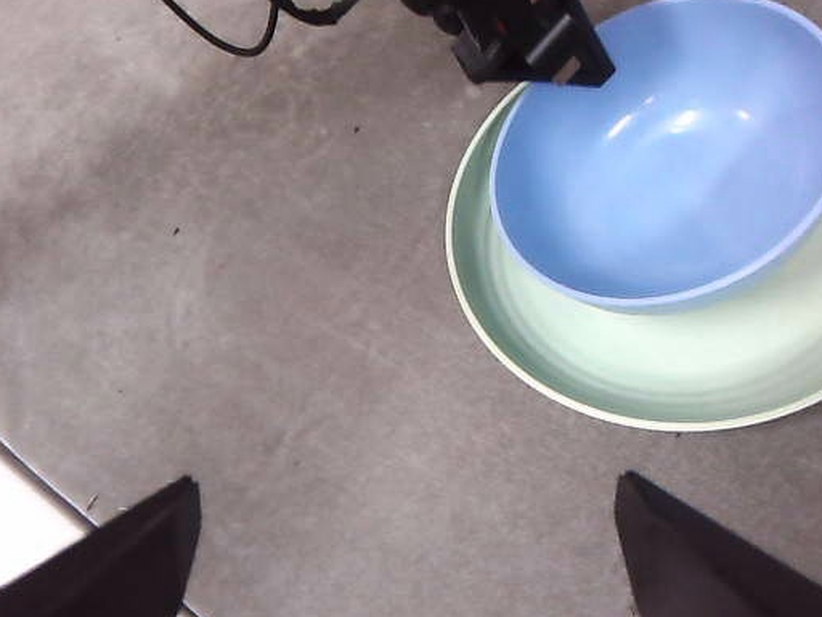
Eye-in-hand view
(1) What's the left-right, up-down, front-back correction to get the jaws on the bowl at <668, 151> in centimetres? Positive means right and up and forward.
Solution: +11.8, +2.6, +23.1
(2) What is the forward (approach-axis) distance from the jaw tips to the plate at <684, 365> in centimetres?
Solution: 17.4
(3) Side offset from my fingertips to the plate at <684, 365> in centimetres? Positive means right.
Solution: +11.6
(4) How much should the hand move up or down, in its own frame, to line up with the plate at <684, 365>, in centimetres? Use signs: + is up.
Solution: -5.5
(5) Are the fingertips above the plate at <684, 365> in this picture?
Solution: no
